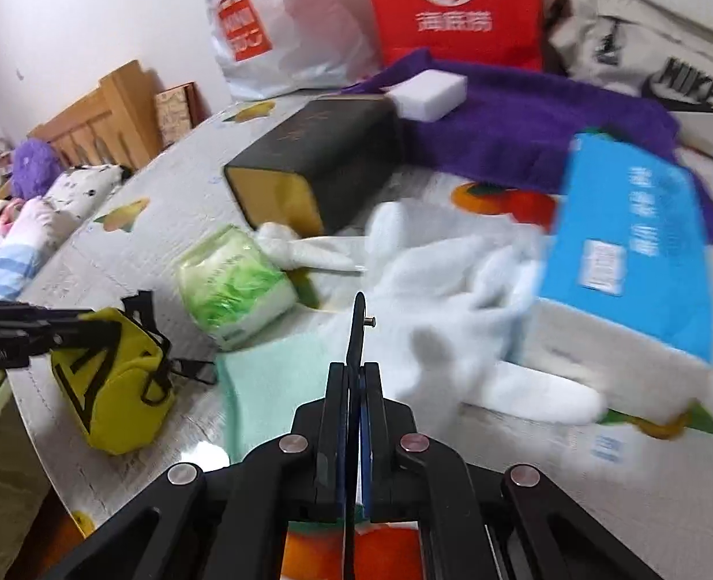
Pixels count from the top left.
Which of these two is further from the camera: pixel (113, 303), pixel (490, 515)? Pixel (113, 303)
Which of these two is further from the camera: pixel (409, 539), pixel (491, 29)? Pixel (491, 29)
Which of these two is further from the camera: pixel (286, 263), pixel (600, 359)? Pixel (286, 263)
Can you tell how far pixel (412, 543) is from the camera? (Unit: inches) Roughly is fine. Approximately 4 inches
